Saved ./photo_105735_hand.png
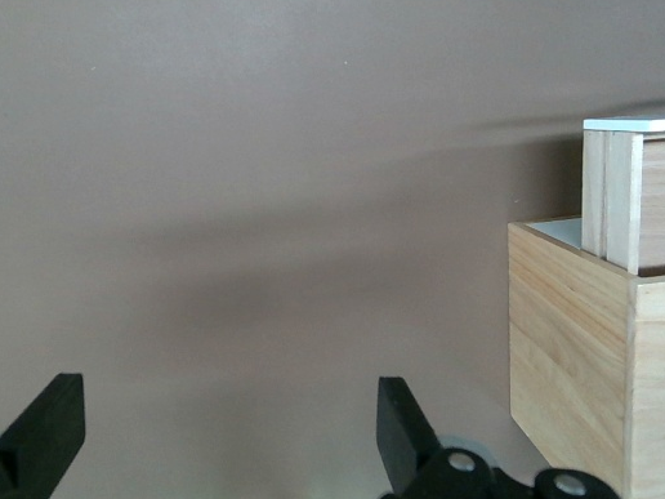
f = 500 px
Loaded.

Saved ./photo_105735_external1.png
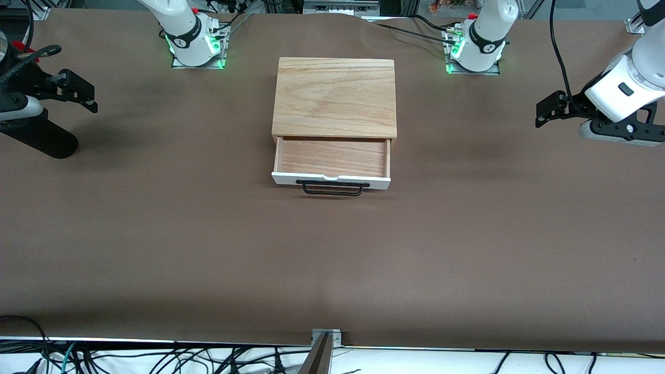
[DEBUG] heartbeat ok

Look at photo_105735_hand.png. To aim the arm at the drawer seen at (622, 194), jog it 314 mm right and 43 mm up.
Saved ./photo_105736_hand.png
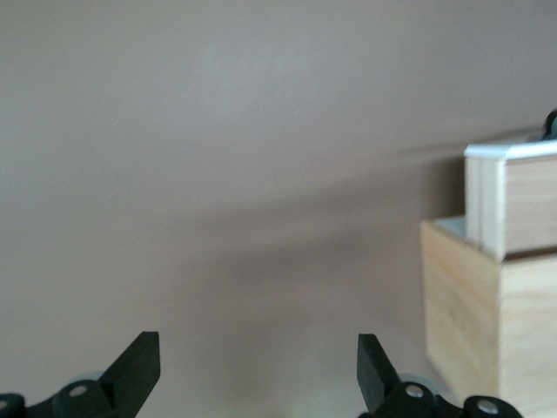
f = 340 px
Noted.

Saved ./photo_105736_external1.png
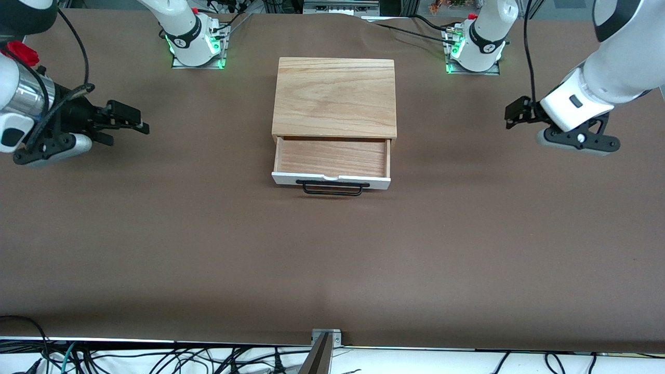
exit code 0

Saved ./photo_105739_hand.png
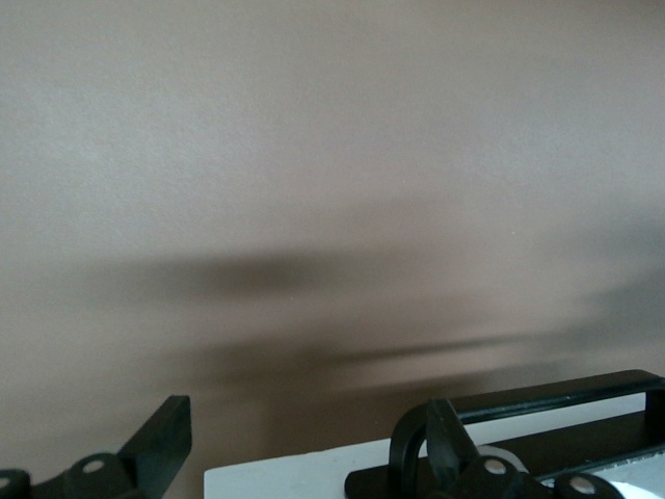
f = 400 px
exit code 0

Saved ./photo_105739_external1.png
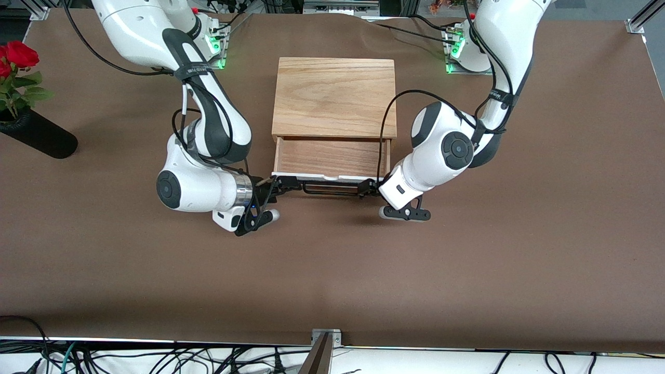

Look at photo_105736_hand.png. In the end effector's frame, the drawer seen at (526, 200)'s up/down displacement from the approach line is 56 mm up.
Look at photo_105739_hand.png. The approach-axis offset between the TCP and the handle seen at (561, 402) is 24 mm.
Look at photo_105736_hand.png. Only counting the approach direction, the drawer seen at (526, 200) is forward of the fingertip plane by 236 mm.
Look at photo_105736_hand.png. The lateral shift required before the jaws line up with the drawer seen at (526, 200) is 299 mm right.
